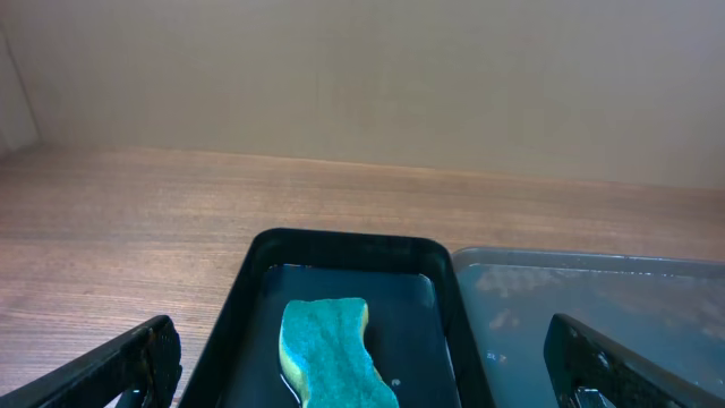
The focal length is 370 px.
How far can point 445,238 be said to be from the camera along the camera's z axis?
44.3 centimetres

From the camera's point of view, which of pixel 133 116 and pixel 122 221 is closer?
pixel 122 221

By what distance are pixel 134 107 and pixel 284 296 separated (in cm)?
43.8

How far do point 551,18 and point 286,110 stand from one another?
0.403m

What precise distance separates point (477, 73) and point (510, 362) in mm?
411

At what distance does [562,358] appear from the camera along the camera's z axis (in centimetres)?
8.7

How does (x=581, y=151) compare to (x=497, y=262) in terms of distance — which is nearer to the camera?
(x=497, y=262)

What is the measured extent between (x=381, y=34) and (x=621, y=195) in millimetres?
461

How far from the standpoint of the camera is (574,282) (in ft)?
1.259

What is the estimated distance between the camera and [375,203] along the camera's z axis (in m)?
0.504

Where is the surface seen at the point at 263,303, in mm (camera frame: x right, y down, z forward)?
(-89, 87, 326)

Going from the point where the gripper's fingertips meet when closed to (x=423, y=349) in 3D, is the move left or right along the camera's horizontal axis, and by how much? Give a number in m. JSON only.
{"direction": "right", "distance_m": 0.049}

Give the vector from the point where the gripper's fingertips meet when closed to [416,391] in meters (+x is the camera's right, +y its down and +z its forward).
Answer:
(0.039, 0.101, 0.168)

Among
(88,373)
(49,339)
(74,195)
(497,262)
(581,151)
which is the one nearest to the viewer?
(88,373)

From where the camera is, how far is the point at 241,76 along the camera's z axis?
54.5cm

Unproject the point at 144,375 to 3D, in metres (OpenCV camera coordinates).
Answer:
(-0.048, 0.038, 0.080)

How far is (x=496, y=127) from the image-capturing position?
0.585m

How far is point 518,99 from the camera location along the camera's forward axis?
56.3 centimetres

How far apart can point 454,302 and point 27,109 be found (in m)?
0.698

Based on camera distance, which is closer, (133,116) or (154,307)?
(154,307)

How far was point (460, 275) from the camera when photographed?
37.8 centimetres

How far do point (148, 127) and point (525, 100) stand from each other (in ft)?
1.950

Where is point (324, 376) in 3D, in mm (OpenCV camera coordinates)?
(-25, 110, 235)

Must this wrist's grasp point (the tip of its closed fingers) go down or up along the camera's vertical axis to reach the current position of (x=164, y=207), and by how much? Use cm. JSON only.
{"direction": "up", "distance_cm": 3.0}

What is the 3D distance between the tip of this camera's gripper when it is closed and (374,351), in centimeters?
21.2

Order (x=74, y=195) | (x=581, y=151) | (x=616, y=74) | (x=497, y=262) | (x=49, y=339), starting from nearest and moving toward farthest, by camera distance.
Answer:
(x=49, y=339)
(x=497, y=262)
(x=74, y=195)
(x=616, y=74)
(x=581, y=151)

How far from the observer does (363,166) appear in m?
0.607
